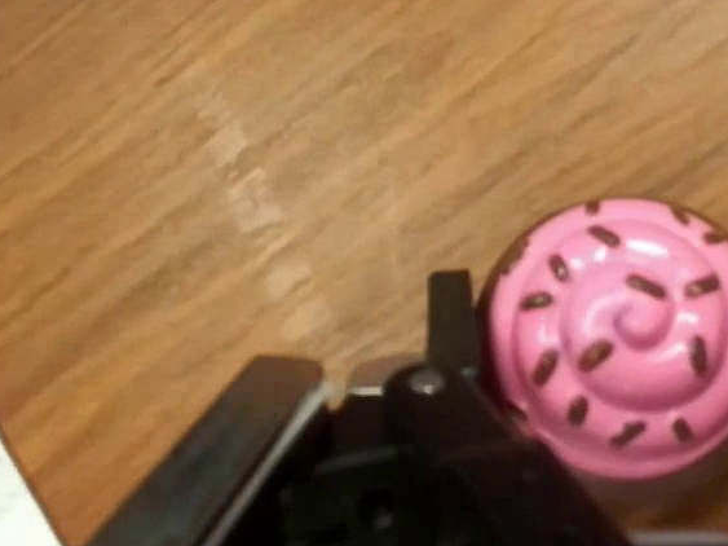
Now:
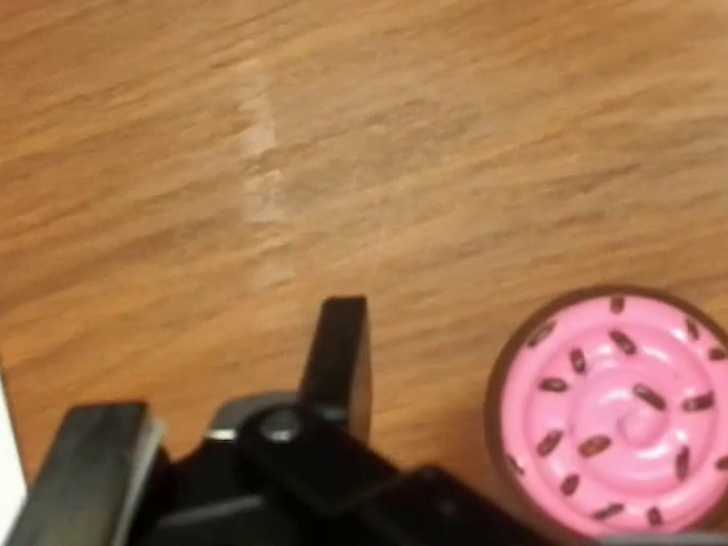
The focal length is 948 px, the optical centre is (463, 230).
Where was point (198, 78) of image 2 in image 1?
[145, 100]
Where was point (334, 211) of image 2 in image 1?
[332, 190]
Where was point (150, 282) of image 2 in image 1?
[162, 328]
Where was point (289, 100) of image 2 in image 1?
[247, 91]
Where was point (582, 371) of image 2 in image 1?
moved
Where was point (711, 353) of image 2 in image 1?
moved
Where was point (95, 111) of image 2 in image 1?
[47, 170]
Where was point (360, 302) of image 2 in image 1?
moved
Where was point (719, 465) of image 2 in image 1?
moved
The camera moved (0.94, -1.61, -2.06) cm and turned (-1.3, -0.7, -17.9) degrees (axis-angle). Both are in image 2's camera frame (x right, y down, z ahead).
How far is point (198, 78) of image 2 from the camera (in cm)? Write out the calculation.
Match in image 1: (145, 100)
Lens distortion: small
Without the rotation = (145, 100) rotated by (1.3, 0.7, 17.9) degrees = (215, -11)
Parallax in y = -11 - 78 = -89 px
Pixels from centre = -11 - 230 = -241 px
Depth = (focal length × move down - pixels from centre × move ahead) / parallax = (948 × (-1.61) - (-241) × (-2.06)) / (-89) = (-1526.28 - 496.46) / (-89) = -2022.74 / (-89) = 22.7 cm
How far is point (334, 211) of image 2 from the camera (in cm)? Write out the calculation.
Match in image 1: (332, 190)
Lens distortion: small
Without the rotation = (332, 190) rotated by (1.3, 0.7, 17.9) degrees = (365, 132)
Parallax in y = 132 - 211 = -79 px
Pixels from centre = 132 - 230 = -98 px
Depth = (focal length × move down - pixels from centre × move ahead) / parallax = (948 × (-1.61) - (-98) × (-2.06)) / (-79) = (-1526.28 - 201.88) / (-79) = -1728.16 / (-79) = 21.9 cm
